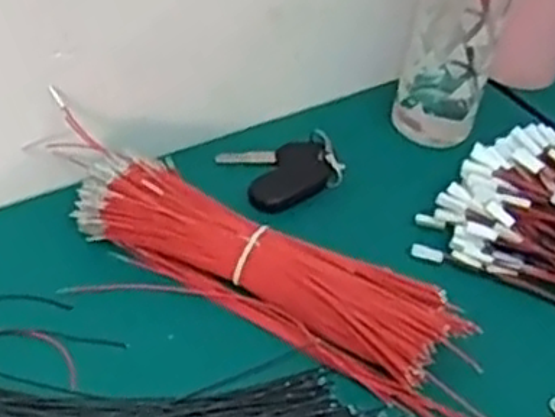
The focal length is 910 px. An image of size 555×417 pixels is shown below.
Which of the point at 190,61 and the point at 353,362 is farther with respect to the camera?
the point at 190,61

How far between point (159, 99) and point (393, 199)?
0.562 feet

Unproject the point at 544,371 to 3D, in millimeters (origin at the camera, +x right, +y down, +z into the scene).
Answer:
(151, 93, 523)

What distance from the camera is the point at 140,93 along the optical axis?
61.0cm

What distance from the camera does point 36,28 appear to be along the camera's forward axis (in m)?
0.53

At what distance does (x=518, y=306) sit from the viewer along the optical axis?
1.832ft

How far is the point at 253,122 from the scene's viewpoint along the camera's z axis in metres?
0.65

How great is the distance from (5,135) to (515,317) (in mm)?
327

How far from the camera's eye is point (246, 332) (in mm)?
524

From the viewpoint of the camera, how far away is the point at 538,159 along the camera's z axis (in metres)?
0.60

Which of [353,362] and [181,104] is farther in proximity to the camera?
[181,104]

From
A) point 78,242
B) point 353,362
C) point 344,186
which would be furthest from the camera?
point 344,186

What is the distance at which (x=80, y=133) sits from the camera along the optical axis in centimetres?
55.4

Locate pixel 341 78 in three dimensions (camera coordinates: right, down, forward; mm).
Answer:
(46, -93, 670)

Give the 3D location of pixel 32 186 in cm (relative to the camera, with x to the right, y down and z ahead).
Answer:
(-15.6, -1.4, 57.4)

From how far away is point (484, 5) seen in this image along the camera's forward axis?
0.65 meters

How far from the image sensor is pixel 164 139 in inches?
24.45

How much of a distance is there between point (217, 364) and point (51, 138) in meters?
0.18

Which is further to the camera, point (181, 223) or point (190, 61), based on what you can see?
point (190, 61)

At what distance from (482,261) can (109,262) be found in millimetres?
232

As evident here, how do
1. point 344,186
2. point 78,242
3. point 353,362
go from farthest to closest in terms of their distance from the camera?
point 344,186 → point 78,242 → point 353,362

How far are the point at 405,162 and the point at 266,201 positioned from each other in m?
0.10

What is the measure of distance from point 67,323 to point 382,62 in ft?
0.99
